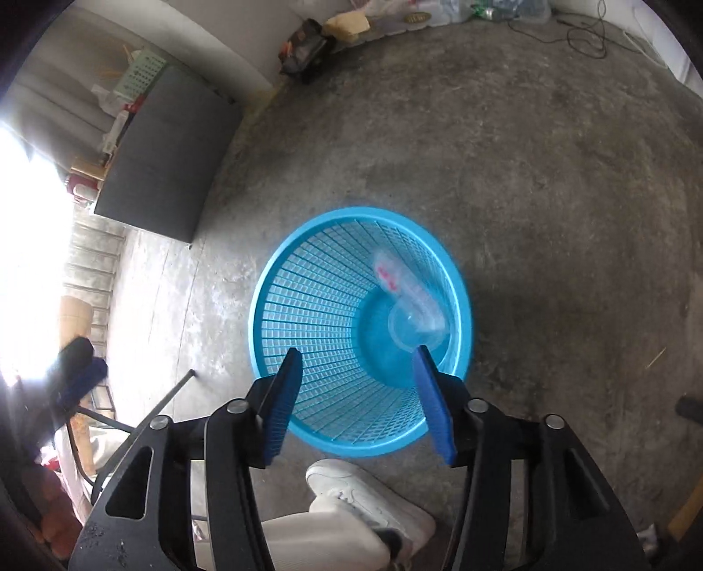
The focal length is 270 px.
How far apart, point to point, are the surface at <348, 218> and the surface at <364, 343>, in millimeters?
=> About 239 mm, straight-line.
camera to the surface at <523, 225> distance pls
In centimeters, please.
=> About 38.3 cm from the camera.
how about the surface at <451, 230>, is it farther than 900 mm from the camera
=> Nope
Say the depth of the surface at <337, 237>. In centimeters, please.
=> Looks like 32.2 cm.
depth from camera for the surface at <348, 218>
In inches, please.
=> It's roughly 11.2 in from the lens.
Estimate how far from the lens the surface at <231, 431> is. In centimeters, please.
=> I'd estimate 6.2 cm.
